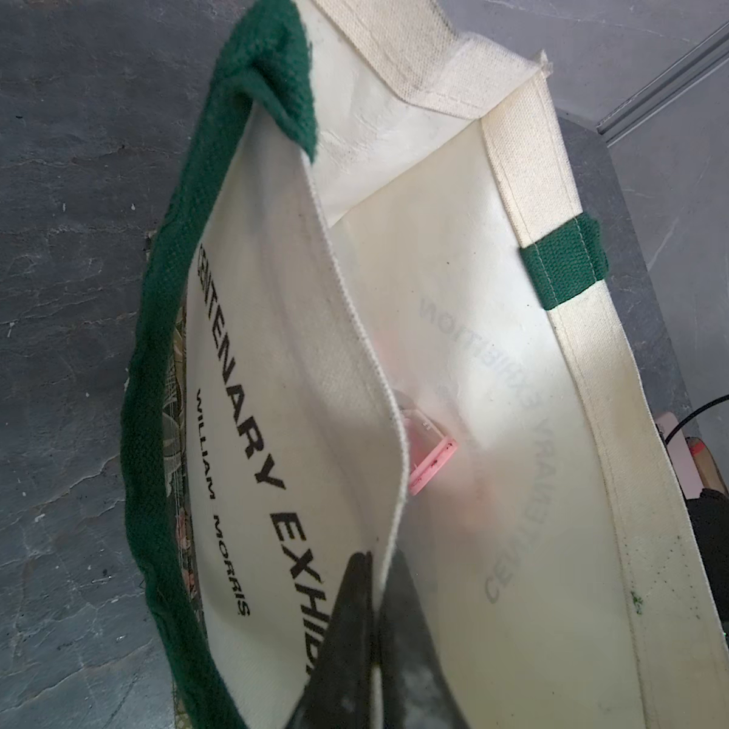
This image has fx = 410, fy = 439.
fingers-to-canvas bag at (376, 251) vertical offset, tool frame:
Up by 2.8 centimeters.
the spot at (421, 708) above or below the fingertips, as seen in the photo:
Below.
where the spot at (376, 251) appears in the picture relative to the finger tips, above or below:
Above.
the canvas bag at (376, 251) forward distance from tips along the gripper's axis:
18.3 centimeters.
